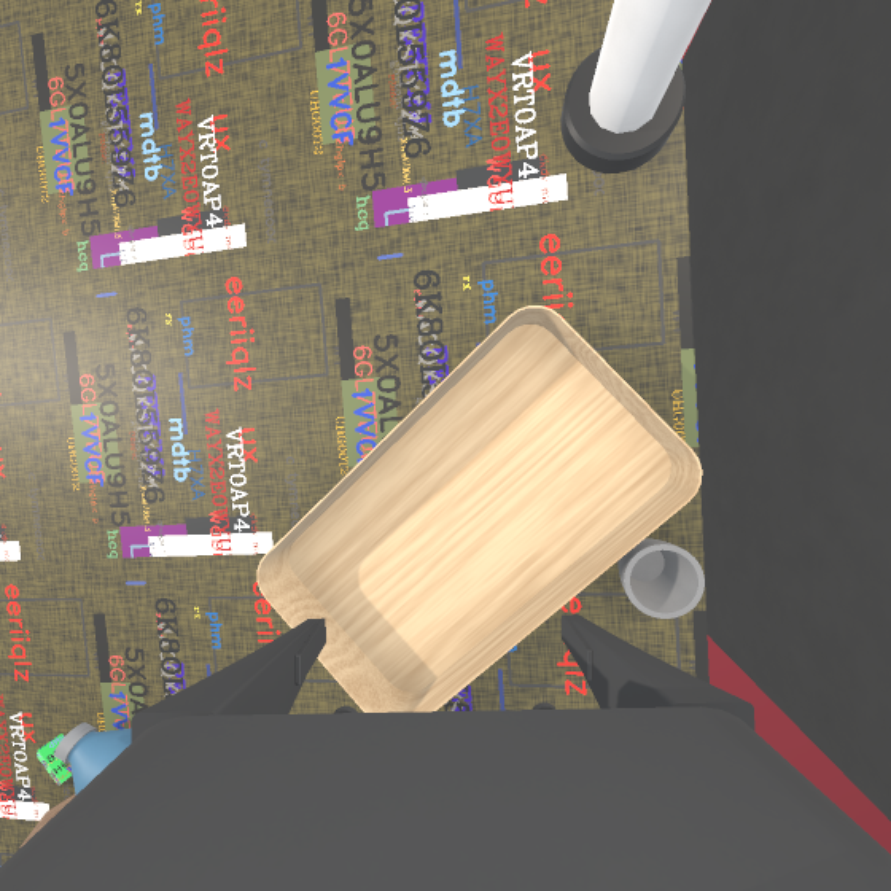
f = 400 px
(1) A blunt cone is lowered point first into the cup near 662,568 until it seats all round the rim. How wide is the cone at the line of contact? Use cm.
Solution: 4.7
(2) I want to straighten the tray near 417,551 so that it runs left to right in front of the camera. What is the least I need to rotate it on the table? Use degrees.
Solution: 43
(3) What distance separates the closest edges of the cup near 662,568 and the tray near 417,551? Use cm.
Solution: 0.6
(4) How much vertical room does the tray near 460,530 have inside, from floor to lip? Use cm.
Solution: 4.9
